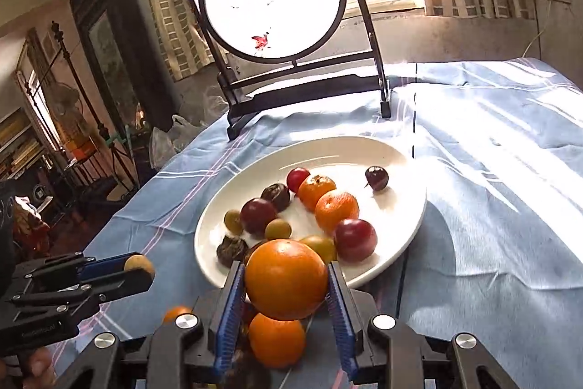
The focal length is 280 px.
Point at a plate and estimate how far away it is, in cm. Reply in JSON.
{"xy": [394, 209], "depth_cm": 26.5}
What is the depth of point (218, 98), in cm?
127.5
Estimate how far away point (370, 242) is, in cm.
22.6
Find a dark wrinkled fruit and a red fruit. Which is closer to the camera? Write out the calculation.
Dark wrinkled fruit: at (275, 193), depth: about 33.3 cm
Red fruit: at (354, 238), depth: about 22.6 cm
Comparison: 22.6 < 33.3
Closer: red fruit
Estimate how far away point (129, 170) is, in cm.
209.4
